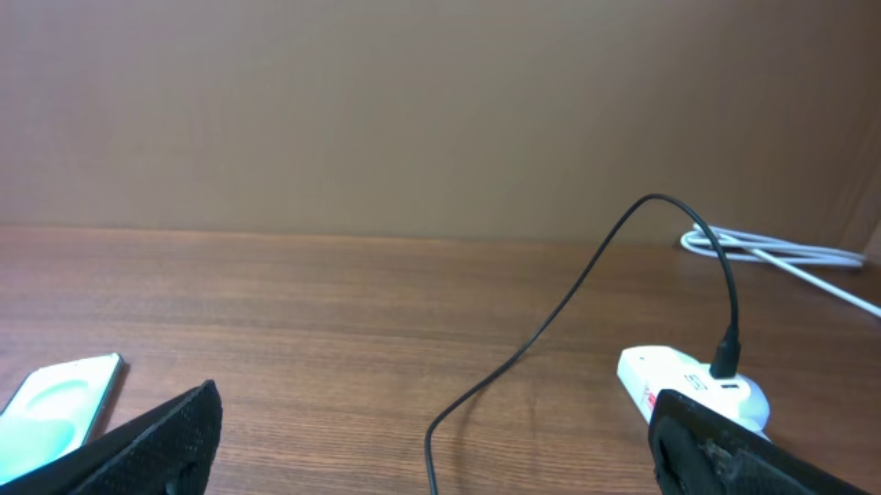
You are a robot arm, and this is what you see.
the phone @ [52, 410] offset from fingertips along pointing direction (millimetres): 175
gripper lateral delta to the phone @ [52, 410] (millimetres): left 287
Vertical TCP aim correction toward the phone @ [52, 410] (wrist cam): down
